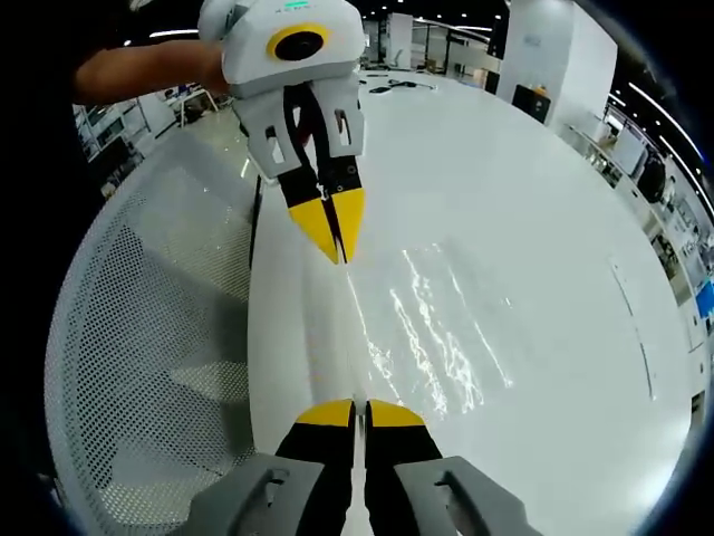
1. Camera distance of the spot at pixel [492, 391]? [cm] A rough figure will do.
17 centimetres
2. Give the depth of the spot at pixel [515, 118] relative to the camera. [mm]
624 millimetres
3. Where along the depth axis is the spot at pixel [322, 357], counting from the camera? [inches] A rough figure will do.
8 inches
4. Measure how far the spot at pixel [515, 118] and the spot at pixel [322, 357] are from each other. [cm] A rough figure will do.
112 centimetres
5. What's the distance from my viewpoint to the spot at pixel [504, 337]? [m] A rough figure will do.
0.20 metres
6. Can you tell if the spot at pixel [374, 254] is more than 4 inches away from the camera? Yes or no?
yes
